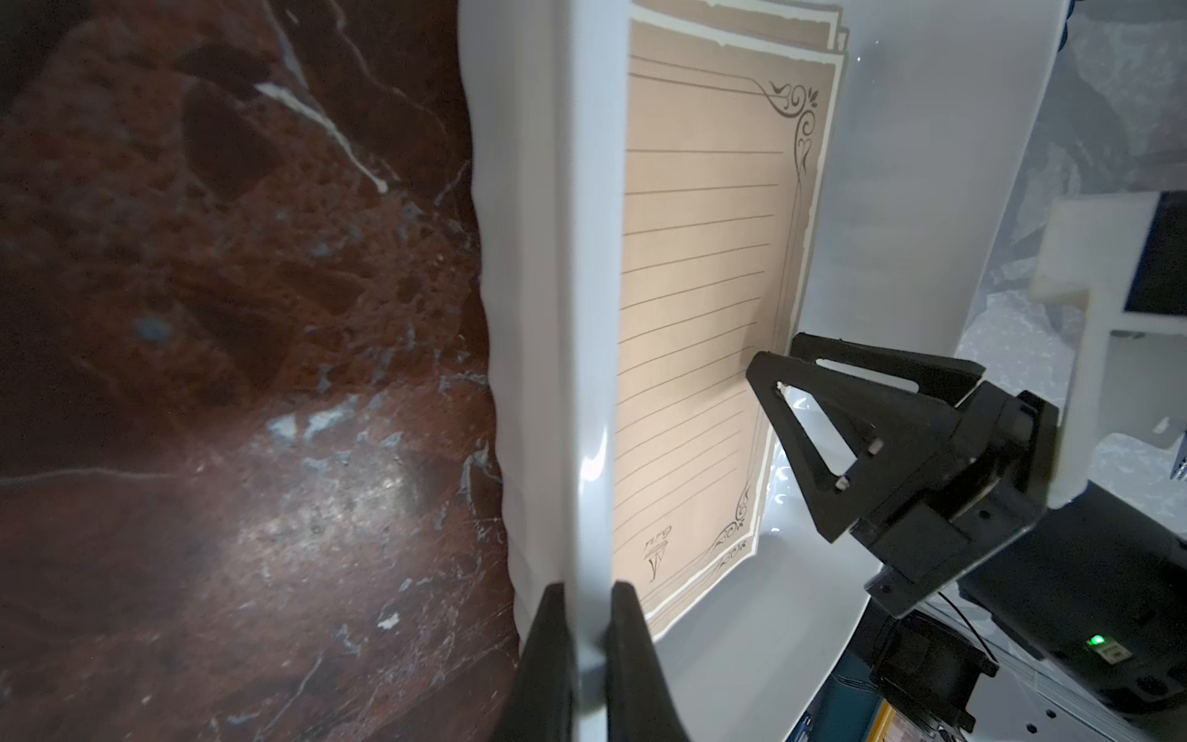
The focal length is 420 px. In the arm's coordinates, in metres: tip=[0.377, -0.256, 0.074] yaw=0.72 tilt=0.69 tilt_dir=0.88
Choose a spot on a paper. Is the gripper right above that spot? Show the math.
Paper: at (731, 96)
Spot straight below the gripper: (476, 477)
Gap right in the picture ≈ 0.103 m
Gap up in the picture ≈ 0.113 m
Picture right, in the arm's axes = (cos(yaw), sin(yaw)) = (cos(0.72), sin(0.72)) = (0.752, 0.659)
Picture up, in the arm's axes = (-sin(yaw), cos(yaw)) = (-0.659, 0.752)
Move = gap right × picture right + gap up × picture up = 0.103 × (0.752, 0.659) + 0.113 × (-0.659, 0.752) = (0.003, 0.153) m
Target = tip + move = (0.377, -0.256) + (0.003, 0.153) = (0.380, -0.103) m
Length of the move = √(0.003² + 0.153²) = 0.153 m
Lined up (within 0.02 m)? 0.153 ≥ 0.02, so no
